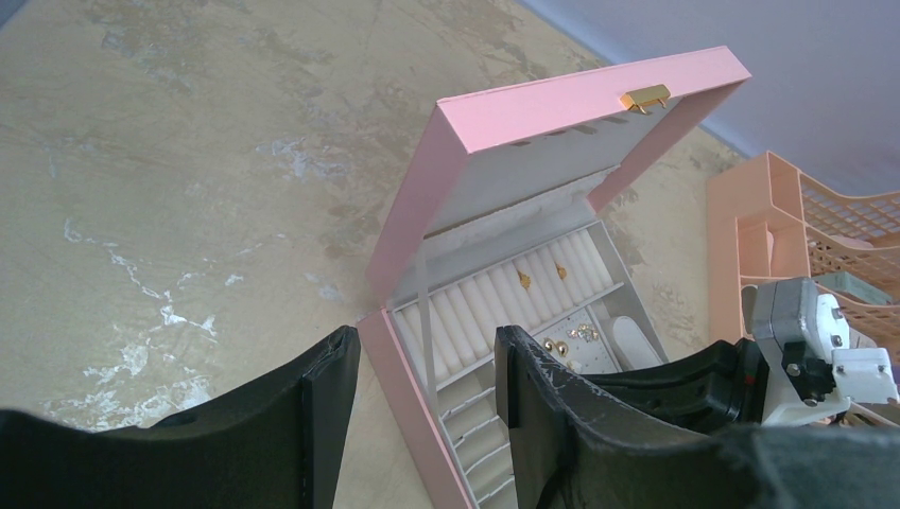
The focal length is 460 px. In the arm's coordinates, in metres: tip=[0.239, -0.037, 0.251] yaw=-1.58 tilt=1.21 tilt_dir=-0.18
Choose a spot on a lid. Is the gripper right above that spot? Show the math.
Lid: pixel (517, 140)
Going straight down, the gripper lands at: (316, 384)
Error right in the picture ≈ 0.034 m
Error up in the picture ≈ 0.083 m
Picture right, in the arm's axes = (cos(yaw), sin(yaw)) = (cos(-1.58), sin(-1.58)) = (-0.009, -1.000)
Picture up, in the arm's axes = (-sin(yaw), cos(yaw)) = (1.000, -0.009)
Move = error right · picture right + error up · picture up = 0.034 · (-0.009, -1.000) + 0.083 · (1.000, -0.009) = (0.083, -0.035) m
New position = tip + move = (0.239, -0.037) + (0.083, -0.035) = (0.322, -0.072) m
Length of the move = √(0.083² + (-0.035)²) = 0.090 m
Lined up (within 0.02 m)? 0.090 ≥ 0.02, so no
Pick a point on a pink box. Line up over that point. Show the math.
Pink box: pixel (548, 172)
Going straight down, the gripper lands at: (316, 384)
Error right in the picture ≈ 0.109 m
Error up in the picture ≈ 0.129 m
Picture right, in the arm's axes = (cos(yaw), sin(yaw)) = (cos(-1.58), sin(-1.58)) = (-0.009, -1.000)
Picture up, in the arm's axes = (-sin(yaw), cos(yaw)) = (1.000, -0.009)
Move = error right · picture right + error up · picture up = 0.109 · (-0.009, -1.000) + 0.129 · (1.000, -0.009) = (0.128, -0.110) m
New position = tip + move = (0.239, -0.037) + (0.128, -0.110) = (0.367, -0.147) m
Length of the move = √(0.128² + (-0.110)²) = 0.169 m
Lined up already (within 0.02 m)? 0.169 ≥ 0.02, so no
